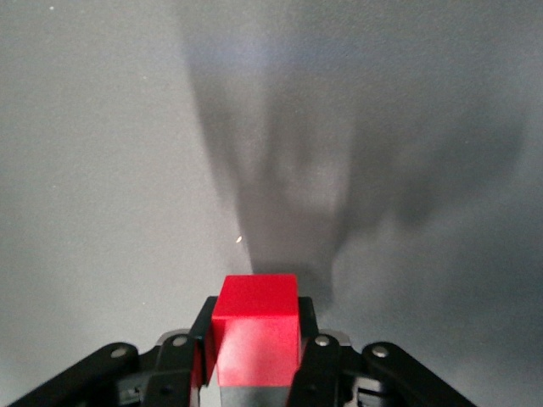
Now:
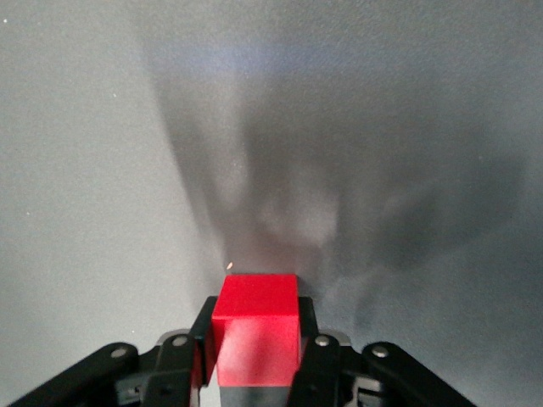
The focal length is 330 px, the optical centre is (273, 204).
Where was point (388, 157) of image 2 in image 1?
[386, 139]
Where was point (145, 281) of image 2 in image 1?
[159, 253]
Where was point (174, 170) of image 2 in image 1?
[194, 148]
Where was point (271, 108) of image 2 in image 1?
[285, 93]
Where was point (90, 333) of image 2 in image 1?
[103, 304]
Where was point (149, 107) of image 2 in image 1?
[175, 89]
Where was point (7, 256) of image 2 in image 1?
[30, 227]
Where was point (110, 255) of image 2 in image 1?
[129, 228]
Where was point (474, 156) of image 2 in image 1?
[461, 140]
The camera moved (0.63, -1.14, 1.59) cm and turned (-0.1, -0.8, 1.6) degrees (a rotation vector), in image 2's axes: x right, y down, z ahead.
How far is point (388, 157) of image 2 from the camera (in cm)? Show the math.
Match in image 1: (386, 139)
Lens distortion: small
Corrected for the turn = (386, 139) rotated by (0.1, 0.8, -1.6) degrees = (389, 135)
Parallax in y = 135 - 157 = -22 px
Pixels from centre = 135 - 204 = -69 px
Depth = (focal length × move down - pixels from centre × move ahead) / parallax = (330 × (-1.14) - (-69) × 1.59) / (-22) = (-376.2 - (-109.71)) / (-22) = -266.49 / (-22) = 12.1 cm
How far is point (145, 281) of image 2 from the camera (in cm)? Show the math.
Match in image 1: (159, 253)
Lens distortion: small
Corrected for the turn = (159, 253) rotated by (0.1, 0.8, -1.6) degrees = (166, 255)
Parallax in y = 255 - 281 = -26 px
Pixels from centre = 255 - 204 = 51 px
Depth = (focal length × move down - pixels from centre × move ahead) / parallax = (330 × (-1.14) - 51 × 1.59) / (-26) = (-376.2 - 81.09) / (-26) = -457.29 / (-26) = 17.6 cm
